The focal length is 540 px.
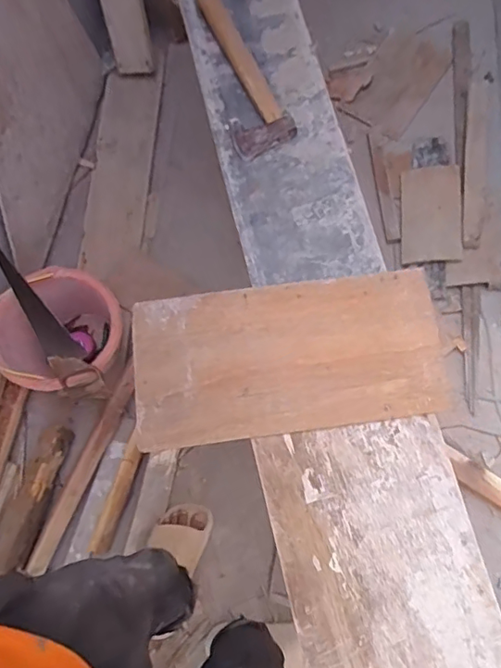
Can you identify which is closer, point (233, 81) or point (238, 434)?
point (238, 434)

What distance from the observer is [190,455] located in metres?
1.38

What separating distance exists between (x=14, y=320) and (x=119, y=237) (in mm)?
349

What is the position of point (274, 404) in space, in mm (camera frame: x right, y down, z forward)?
(33, 96, 726)

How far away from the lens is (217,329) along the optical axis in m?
0.77

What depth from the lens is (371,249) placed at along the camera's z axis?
31.13 inches

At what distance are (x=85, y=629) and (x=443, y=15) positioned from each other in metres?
1.82

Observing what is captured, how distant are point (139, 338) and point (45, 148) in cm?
91.0

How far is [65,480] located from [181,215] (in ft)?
2.58

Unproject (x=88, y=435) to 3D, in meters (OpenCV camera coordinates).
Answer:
(-0.398, 0.253, 1.353)

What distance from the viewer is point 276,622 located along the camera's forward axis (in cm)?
119.2

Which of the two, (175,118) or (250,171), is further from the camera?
(175,118)

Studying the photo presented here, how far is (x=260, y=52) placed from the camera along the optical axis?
89.6 centimetres

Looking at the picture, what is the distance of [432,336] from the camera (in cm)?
74.5

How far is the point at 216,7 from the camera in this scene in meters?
0.94

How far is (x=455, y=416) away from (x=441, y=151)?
73.7cm

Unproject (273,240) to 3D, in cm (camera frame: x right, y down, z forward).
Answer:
(3.6, -13.9, 81.6)

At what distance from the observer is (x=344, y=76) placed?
1.61 metres

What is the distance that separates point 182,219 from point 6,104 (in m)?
0.51

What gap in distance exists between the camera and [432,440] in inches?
27.65

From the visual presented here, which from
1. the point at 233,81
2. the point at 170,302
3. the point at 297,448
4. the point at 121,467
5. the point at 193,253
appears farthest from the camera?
the point at 193,253

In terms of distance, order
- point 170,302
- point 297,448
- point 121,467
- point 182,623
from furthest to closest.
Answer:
point 121,467 > point 182,623 > point 170,302 > point 297,448

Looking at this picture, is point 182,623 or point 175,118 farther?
point 175,118
